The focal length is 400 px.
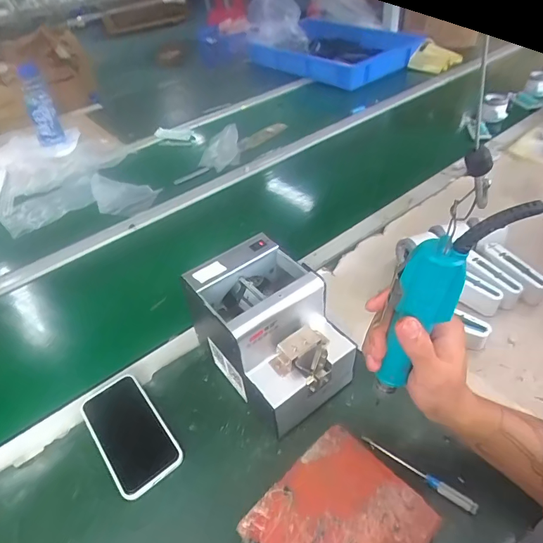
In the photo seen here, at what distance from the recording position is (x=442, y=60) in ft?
4.632

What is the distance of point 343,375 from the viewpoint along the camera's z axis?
1.578 feet

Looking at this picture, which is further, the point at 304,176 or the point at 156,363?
the point at 304,176

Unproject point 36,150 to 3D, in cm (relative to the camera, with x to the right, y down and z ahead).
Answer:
(-65.1, -33.4, 110.4)

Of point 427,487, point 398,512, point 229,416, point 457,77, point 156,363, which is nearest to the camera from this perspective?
point 398,512

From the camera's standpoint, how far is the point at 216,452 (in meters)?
0.466

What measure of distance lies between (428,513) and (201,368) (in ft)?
1.029

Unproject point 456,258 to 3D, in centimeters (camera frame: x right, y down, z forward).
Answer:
(13.4, -0.9, 29.1)

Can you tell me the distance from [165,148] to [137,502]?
0.833m

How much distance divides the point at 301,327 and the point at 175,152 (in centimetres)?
72.9

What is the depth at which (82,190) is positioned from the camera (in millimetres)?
939

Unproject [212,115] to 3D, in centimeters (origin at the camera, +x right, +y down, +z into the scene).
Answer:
(-18.0, -47.8, 122.4)

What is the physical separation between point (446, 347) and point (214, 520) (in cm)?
29.4

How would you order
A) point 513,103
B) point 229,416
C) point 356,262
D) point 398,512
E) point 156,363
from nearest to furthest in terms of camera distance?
point 398,512 < point 229,416 < point 156,363 < point 356,262 < point 513,103

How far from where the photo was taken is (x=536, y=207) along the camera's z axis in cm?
26.9

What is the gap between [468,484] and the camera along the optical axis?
0.425m

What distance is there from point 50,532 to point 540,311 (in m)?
0.670

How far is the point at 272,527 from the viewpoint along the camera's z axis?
37.1cm

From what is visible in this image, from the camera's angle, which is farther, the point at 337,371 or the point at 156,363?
the point at 156,363

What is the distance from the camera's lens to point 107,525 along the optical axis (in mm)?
420

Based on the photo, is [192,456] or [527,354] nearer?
[192,456]

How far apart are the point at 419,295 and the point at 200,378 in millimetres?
334

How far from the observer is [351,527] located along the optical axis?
1.203 ft
